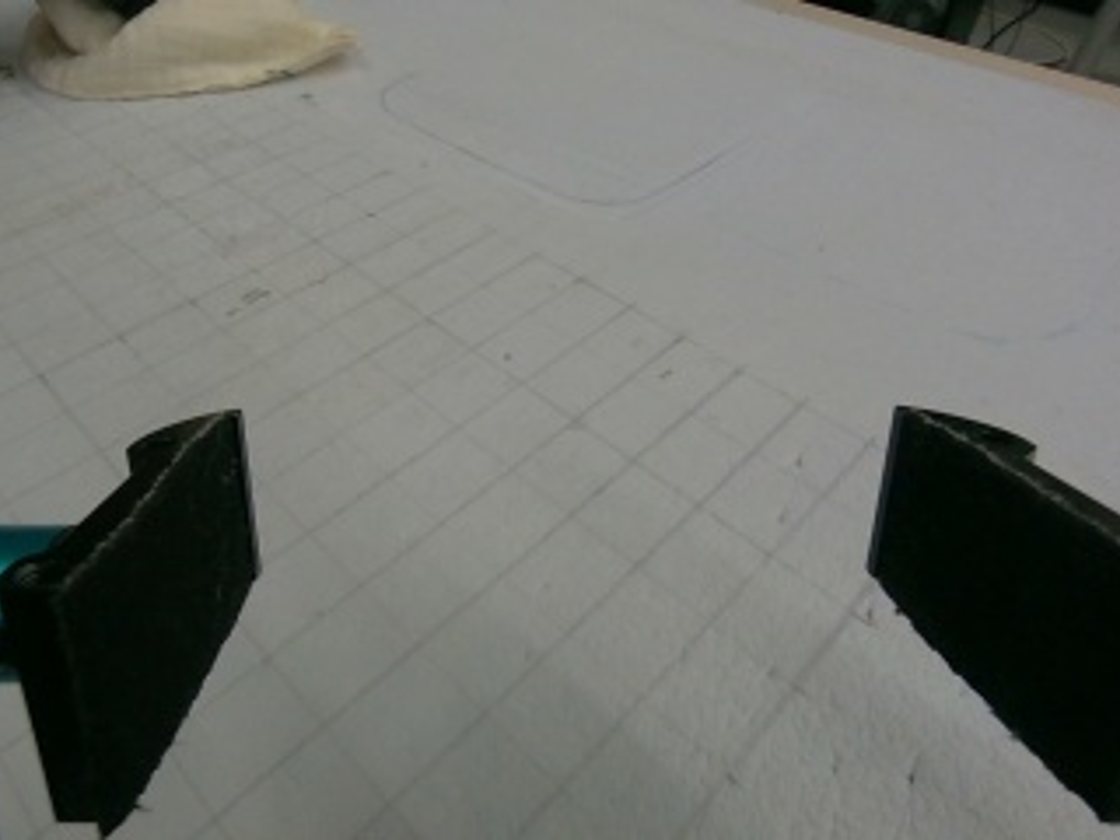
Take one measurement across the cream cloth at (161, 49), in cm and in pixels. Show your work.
Real size ≈ 14.8 cm
Edges: (26, 49), (341, 49)
Size in the image = 341 - 26 = 315 px
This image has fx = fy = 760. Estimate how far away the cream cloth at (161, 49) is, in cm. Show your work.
Distance from the camera = focal length * real size / size in the image = 760 * 14.8 / 315 = 35.7 cm
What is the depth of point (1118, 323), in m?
0.226
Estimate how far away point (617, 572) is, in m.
0.168
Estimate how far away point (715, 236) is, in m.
0.259
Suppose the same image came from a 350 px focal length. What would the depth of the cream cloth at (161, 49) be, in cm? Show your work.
Distance from the camera = focal length * real size / size in the image = 350 * 14.8 / 315 = 16.4 cm
